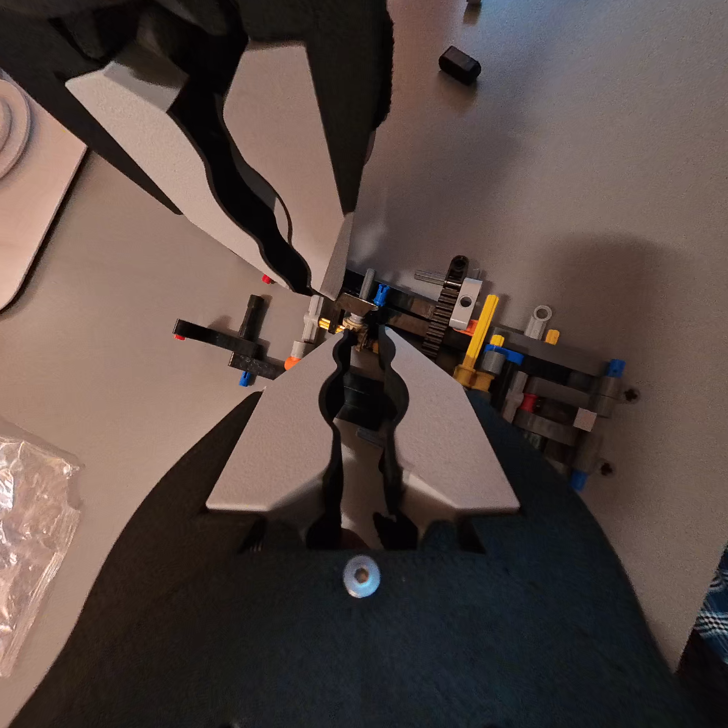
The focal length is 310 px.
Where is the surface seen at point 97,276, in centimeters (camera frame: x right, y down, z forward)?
(-16.5, -5.4, 18.9)

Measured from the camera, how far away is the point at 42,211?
0.20 meters

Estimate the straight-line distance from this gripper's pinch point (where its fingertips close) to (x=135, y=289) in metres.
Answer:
0.14

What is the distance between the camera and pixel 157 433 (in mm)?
170

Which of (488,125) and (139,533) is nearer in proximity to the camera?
(139,533)

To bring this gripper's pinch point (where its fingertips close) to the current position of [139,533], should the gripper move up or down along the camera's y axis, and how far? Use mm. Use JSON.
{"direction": "down", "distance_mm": 48}

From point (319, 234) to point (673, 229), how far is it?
16.9 centimetres

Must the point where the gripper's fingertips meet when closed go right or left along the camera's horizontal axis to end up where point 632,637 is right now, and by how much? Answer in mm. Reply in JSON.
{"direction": "right", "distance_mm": 40}

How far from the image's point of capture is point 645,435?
0.14 m

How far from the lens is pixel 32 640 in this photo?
164 millimetres

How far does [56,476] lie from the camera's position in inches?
6.87

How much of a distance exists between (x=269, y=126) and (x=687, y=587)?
0.22m

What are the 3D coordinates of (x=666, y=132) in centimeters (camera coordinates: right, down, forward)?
(15.0, -11.5, 15.1)

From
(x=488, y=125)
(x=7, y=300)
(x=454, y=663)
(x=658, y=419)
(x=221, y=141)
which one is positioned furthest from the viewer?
(x=7, y=300)

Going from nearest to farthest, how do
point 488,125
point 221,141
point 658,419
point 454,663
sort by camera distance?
point 454,663, point 221,141, point 658,419, point 488,125

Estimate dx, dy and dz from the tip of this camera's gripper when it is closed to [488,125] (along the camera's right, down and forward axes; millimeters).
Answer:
(67, -114, 14)

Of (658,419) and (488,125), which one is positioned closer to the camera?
(658,419)

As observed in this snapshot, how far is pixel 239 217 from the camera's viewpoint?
0.11 meters

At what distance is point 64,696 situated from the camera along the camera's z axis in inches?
1.61

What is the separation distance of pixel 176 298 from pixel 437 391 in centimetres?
16.5

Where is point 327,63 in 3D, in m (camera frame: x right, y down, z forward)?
(-0.007, -0.060, 0.061)

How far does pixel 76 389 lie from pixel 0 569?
0.10m

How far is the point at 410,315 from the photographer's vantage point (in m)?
0.15

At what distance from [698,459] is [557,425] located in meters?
0.07

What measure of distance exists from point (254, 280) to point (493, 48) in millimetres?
186

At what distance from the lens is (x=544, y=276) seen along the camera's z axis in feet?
0.50

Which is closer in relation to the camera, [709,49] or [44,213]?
[709,49]
